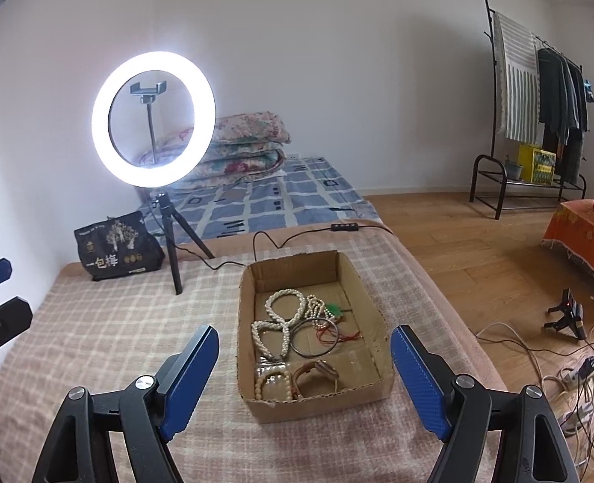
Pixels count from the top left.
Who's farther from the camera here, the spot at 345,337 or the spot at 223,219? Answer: the spot at 223,219
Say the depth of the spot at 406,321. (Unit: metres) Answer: ~0.362 m
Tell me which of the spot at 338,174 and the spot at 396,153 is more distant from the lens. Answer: the spot at 396,153
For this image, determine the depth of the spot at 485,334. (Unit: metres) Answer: ~0.655 m
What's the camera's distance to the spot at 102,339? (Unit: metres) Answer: ~0.370 m
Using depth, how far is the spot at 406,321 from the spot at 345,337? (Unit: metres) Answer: ~0.099 m
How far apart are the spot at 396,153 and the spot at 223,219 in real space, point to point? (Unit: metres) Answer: ~1.357 m
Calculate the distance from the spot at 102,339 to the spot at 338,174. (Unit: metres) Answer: ~1.117 m
